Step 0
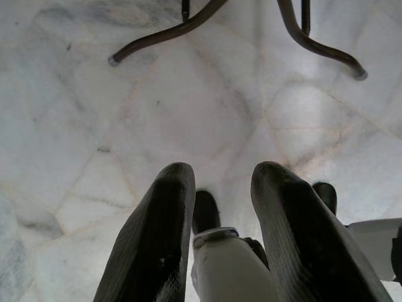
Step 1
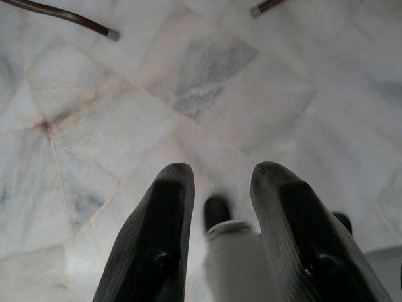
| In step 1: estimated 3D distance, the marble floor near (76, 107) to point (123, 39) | 8.8 inches |
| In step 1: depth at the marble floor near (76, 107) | 28.4 inches |
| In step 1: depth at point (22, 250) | 27.4 inches |
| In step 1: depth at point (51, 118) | 28.5 inches |
